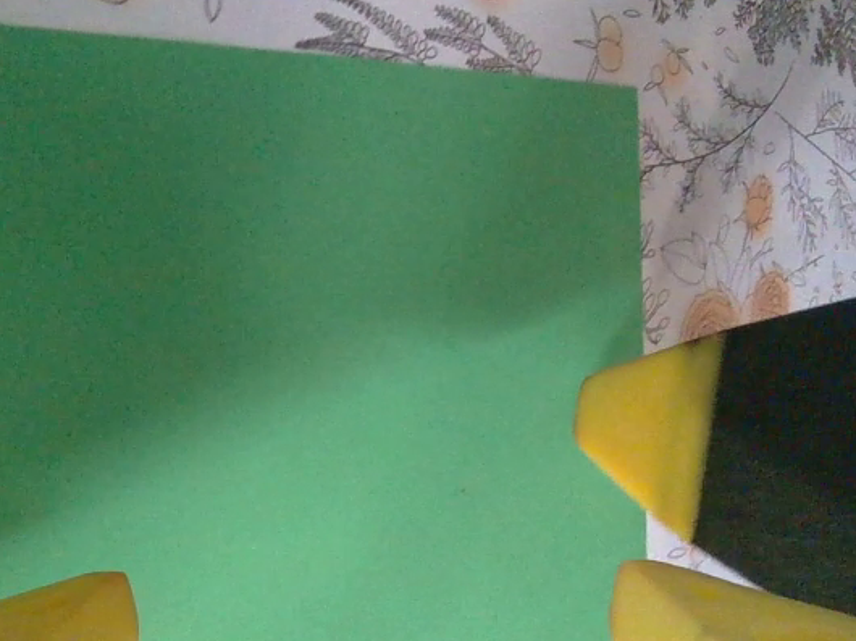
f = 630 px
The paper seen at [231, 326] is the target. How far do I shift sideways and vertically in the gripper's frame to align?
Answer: Left by 28 mm and up by 24 mm.
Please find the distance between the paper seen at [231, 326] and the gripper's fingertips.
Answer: 60 mm.
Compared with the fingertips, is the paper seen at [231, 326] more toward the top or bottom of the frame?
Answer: Top.
